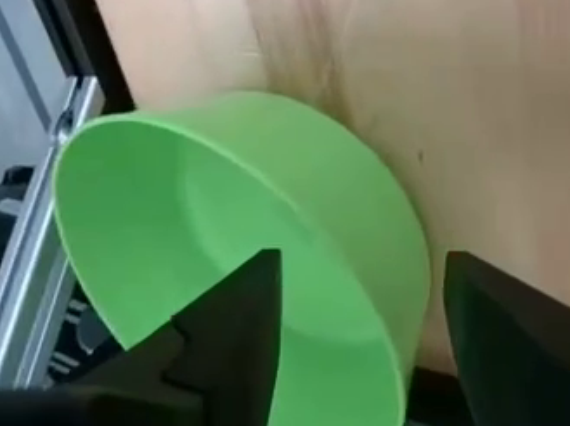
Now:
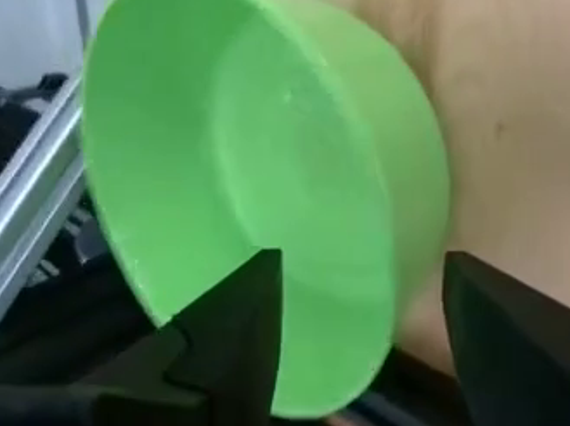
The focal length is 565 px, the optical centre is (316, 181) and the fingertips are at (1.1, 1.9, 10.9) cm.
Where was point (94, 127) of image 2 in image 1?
[70, 235]
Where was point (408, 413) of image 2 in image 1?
[420, 422]
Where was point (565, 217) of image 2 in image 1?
[502, 219]
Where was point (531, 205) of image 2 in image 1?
[470, 213]
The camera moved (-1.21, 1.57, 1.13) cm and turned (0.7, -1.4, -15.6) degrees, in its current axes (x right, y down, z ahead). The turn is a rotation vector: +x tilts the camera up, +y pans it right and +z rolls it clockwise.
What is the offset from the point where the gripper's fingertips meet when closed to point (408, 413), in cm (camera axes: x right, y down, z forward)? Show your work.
In image 1: (420, 422)
Lens distortion: small
With the camera's turn undone = (420, 422) rotated by (-0.7, 1.4, 15.6) degrees = (364, 452)
Disparity in x = 364 - 408 = -44 px
Pixels from centre = 364 - 316 = 48 px
Depth = (focal length × move right - pixels from centre × move ahead) / disparity = (565 × (-1.21) - 48 × 1.13) / (-44) = (-683.65 - 54.24) / (-44) = -737.89 / (-44) = 16.8 cm
Right of the camera = (x - centre x) × depth / focal length = (408 - 316) × 16.8 / 565 = 2.7 cm
Down from the camera = (y - centre y) × depth / focal length = (413 - 181) × 16.8 / 565 = 6.9 cm
From the fingertips = (right, down, depth) - fingertips = (2.7, 6.9, 16.8) - (1.1, 1.9, 10.9) = (1.6, 5.0, 5.9) cm
Would the fingertips close on that exact spot? no
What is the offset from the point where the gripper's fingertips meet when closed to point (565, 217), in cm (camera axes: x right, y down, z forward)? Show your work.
In image 1: (502, 219)
Lens distortion: small
With the camera's turn undone = (502, 219) rotated by (-0.7, 1.4, 15.6) degrees = (499, 277)
Disparity in x = 499 - 565 = -66 px
Pixels from centre = 499 - 316 = 183 px
Depth = (focal length × move right - pixels from centre × move ahead) / disparity = (565 × (-1.21) - 183 × 1.13) / (-66) = (-683.65 - 206.79) / (-66) = -890.44 / (-66) = 13.5 cm
Right of the camera = (x - centre x) × depth / focal length = (565 - 316) × 13.5 / 565 = 5.9 cm
Down from the camera = (y - centre y) × depth / focal length = (217 - 181) × 13.5 / 565 = 0.9 cm
From the fingertips = (right, down, depth) - fingertips = (5.9, 0.9, 13.5) - (1.1, 1.9, 10.9) = (4.8, -1.0, 2.6) cm
Would the fingertips close on that exact spot? no
